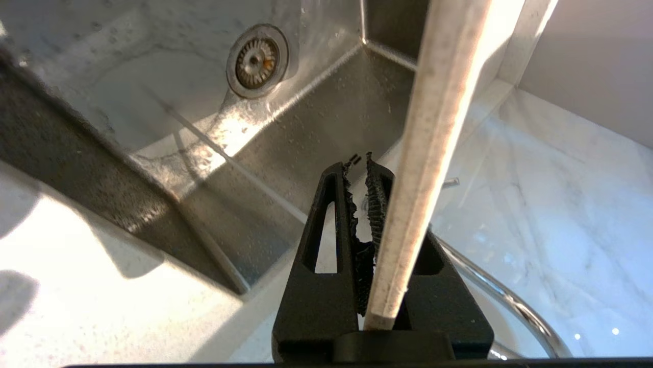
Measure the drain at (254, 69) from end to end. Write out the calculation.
Actual span ≈ 11.6 cm
Edge pixels: (245, 97), (269, 25)
Span in the image = √((269 − 245)² + (97 − 25)²) = 76 px
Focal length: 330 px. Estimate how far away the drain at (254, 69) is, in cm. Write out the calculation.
Distance from the camera = focal length × actual span ÷ span in the image = 330 × 11.6 ÷ 76 = 50.4 cm
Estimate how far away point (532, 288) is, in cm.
51.0
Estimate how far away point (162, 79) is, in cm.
42.5
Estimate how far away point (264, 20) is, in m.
0.477
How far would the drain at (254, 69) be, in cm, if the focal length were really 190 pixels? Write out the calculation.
Distance from the camera = focal length × actual span ÷ span in the image = 190 × 11.6 ÷ 76 = 29.0 cm
